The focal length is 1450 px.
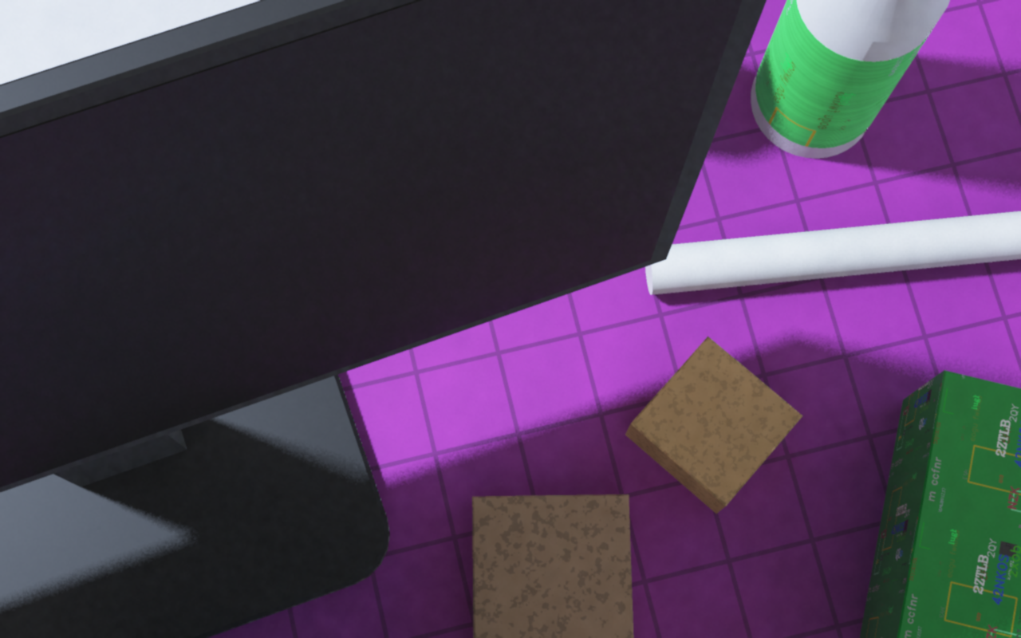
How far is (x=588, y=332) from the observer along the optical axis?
2.463 feet

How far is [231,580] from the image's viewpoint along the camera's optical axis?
2.324ft

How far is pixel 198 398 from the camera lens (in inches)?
23.64

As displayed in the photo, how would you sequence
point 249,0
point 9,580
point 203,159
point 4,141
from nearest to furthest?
point 4,141 < point 203,159 < point 9,580 < point 249,0

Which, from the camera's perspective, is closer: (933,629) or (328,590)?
(933,629)

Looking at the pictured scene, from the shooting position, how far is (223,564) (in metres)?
0.710

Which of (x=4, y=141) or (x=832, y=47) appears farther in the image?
(x=832, y=47)

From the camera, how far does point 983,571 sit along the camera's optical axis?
0.650m

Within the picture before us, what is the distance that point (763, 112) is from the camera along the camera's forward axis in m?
0.762

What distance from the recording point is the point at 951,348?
29.53 inches

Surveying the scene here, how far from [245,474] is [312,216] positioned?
11.95 inches

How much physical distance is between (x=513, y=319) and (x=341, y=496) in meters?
0.126

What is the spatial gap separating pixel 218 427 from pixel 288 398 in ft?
0.123

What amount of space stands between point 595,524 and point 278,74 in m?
0.401

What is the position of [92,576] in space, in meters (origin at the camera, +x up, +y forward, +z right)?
(-0.126, 0.708, -0.204)

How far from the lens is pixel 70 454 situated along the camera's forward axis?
612 mm

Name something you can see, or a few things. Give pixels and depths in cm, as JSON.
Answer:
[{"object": "box", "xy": [712, 425], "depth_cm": 70.6}]

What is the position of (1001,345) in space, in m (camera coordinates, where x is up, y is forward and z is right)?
(-0.014, 0.751, 0.253)
